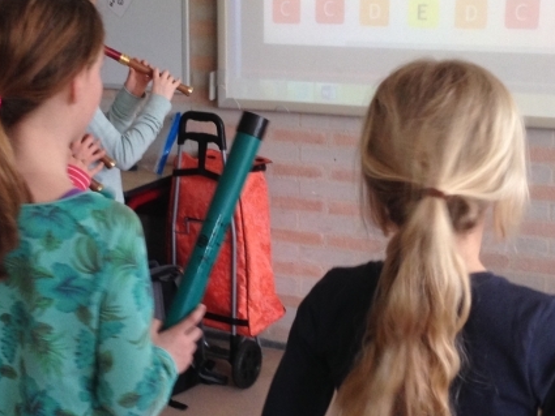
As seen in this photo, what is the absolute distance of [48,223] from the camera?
41.4 inches

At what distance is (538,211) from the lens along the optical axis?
262 centimetres

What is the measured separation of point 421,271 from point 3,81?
0.60m

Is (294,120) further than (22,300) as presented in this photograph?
Yes

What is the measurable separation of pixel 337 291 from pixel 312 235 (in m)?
2.00

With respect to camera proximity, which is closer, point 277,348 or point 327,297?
point 327,297

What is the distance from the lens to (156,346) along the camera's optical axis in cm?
115

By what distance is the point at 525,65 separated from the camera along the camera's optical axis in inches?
99.1

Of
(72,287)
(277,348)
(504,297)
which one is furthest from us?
(277,348)

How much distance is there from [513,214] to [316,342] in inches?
11.4

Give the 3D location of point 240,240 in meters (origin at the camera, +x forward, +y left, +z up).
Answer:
(2.74, 0.12, -0.11)

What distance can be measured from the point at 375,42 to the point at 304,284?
0.96 meters

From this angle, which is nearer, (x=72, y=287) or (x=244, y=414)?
(x=72, y=287)

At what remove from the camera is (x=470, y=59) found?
2558 mm

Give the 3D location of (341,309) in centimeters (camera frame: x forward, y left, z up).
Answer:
(99, -8, -12)

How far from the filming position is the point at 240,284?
9.08 ft

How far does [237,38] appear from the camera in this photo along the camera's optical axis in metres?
2.90

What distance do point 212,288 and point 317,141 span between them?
65cm

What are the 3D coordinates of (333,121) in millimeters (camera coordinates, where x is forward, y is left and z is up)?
(2845, -200, 307)

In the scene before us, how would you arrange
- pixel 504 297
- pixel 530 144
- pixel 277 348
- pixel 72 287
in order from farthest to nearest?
pixel 277 348 > pixel 530 144 > pixel 72 287 > pixel 504 297

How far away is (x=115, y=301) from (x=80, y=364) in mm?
109

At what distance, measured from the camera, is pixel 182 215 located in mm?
2828

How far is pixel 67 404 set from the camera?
44.0 inches
